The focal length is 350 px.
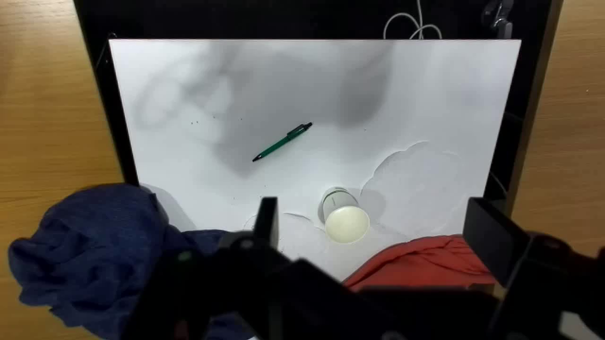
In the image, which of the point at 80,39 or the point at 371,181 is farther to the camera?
the point at 371,181

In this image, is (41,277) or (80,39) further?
(41,277)

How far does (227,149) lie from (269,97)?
0.443 feet

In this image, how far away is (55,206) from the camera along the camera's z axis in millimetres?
643

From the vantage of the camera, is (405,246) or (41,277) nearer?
(41,277)

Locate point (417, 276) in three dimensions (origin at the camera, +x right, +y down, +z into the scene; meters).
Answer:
(0.272, 0.256, 0.844)

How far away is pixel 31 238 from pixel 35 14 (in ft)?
1.38

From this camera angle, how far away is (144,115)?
0.65 meters

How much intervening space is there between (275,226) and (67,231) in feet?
2.16

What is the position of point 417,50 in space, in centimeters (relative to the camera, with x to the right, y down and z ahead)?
(21.4, -23.1, 66.4)

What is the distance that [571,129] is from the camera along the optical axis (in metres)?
0.78

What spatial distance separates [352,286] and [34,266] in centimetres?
68.4

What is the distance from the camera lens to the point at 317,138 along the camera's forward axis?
0.71 meters

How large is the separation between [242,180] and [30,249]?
0.44 meters

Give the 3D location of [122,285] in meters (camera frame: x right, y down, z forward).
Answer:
(-0.363, 0.227, 0.689)

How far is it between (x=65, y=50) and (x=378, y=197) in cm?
66.3

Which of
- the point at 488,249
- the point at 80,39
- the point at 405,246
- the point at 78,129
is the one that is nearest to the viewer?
the point at 488,249

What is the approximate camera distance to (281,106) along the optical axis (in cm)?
66.7

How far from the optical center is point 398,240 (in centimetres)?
85.3

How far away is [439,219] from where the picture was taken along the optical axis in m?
0.84

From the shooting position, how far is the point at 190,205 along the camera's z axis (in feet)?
2.43

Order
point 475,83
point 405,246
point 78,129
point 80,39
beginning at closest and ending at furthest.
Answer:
point 80,39, point 78,129, point 475,83, point 405,246

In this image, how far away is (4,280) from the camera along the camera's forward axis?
757 millimetres
